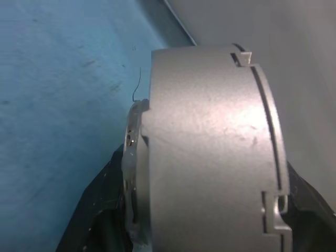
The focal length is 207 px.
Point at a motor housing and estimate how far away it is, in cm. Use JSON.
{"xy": [210, 151], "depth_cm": 5.7}
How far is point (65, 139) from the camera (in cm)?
10.5
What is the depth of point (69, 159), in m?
0.100
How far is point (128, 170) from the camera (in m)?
0.068
